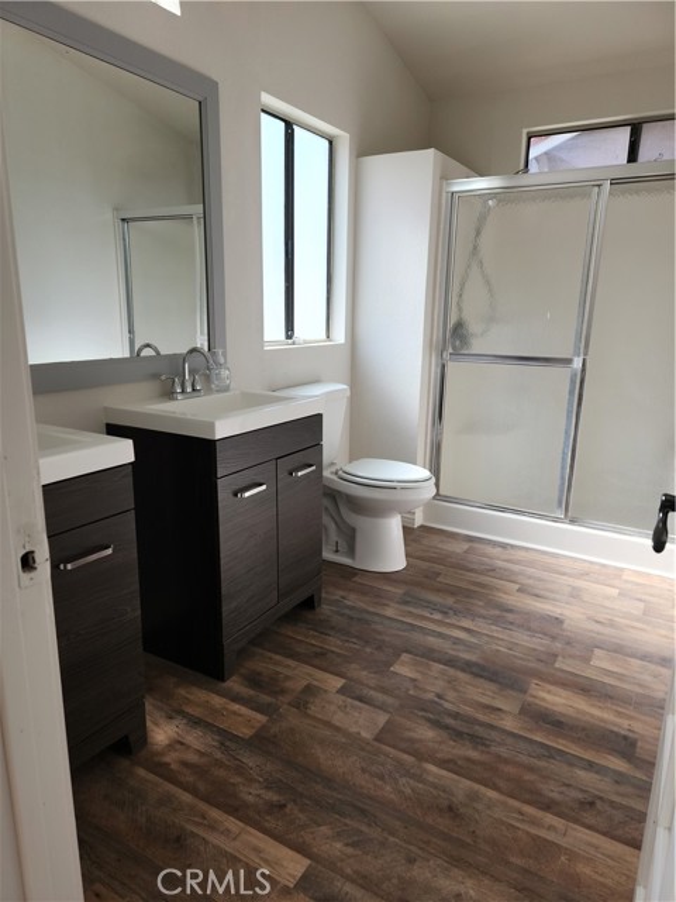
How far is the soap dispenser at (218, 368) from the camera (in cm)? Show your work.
Endpoints: (220, 349), (220, 392)
Actual size ≈ 16.8 cm
Apparent size = 392 - 349 = 43 px
Focal length ≈ 600 px
Distance from the camera = focal length * actual size / apparent size = 600 * 16.8 / 43 = 234.4 cm
